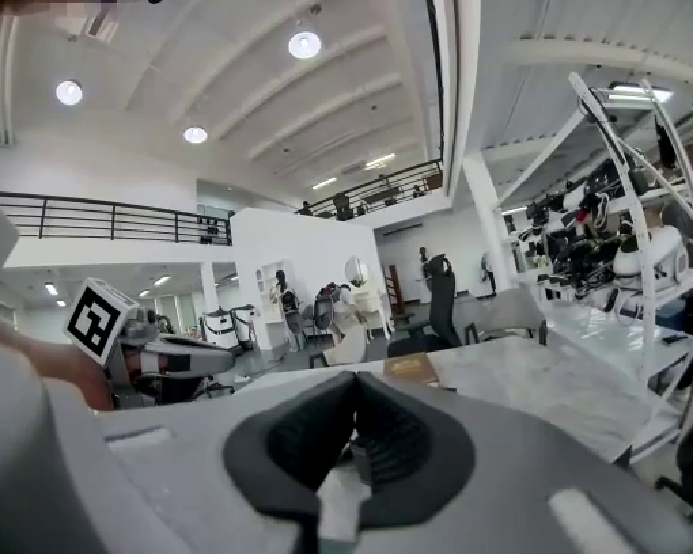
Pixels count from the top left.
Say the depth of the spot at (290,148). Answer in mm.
About 6384mm.
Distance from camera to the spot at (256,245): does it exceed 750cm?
No.
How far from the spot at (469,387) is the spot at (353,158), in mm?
About 8734mm.
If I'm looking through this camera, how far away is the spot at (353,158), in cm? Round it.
About 755cm.
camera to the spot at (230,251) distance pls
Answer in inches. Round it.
About 211in.
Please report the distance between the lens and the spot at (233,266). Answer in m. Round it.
About 5.89m.
